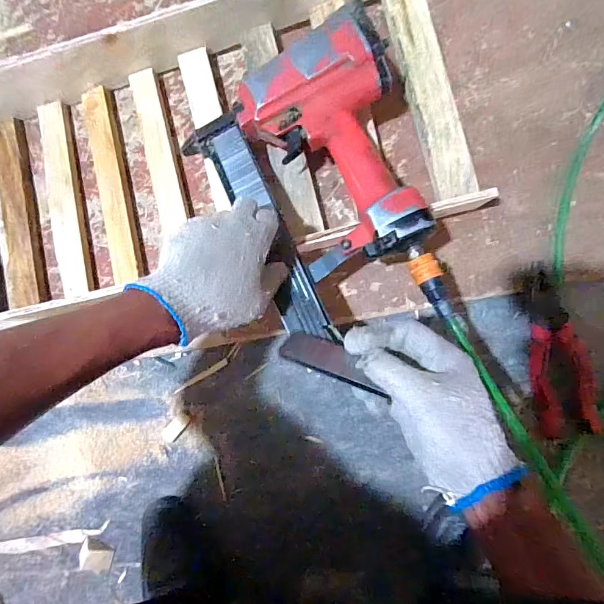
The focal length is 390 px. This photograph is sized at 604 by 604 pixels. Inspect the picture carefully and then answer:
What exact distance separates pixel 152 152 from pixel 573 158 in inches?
19.64

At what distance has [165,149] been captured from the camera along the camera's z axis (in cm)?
48.2

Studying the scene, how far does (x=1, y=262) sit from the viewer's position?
0.51 meters

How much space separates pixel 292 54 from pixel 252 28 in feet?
0.40

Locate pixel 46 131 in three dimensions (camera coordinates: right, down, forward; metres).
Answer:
(-0.346, -0.231, 0.489)

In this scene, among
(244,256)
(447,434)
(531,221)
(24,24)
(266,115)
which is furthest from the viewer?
(24,24)

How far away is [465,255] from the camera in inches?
18.61

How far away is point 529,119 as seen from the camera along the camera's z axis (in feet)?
1.59

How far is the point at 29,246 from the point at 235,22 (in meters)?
0.39

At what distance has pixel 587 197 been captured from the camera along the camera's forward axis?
474mm

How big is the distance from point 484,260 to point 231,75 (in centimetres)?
39.6

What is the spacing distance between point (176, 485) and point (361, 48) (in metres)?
0.55

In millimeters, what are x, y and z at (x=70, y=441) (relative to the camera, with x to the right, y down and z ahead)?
(-314, 187, 502)

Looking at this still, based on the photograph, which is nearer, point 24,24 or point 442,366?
point 442,366

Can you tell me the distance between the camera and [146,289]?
286 millimetres

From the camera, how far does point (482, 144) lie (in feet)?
1.58

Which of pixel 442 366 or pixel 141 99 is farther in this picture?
pixel 141 99

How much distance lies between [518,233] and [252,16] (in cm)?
40.8

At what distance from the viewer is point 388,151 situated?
0.49 metres

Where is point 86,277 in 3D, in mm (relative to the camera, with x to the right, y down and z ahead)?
(-282, -33, 482)

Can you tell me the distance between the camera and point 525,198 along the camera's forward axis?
0.47 m

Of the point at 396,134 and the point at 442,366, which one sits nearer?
the point at 442,366

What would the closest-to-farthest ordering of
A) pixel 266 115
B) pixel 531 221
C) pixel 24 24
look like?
pixel 266 115, pixel 531 221, pixel 24 24
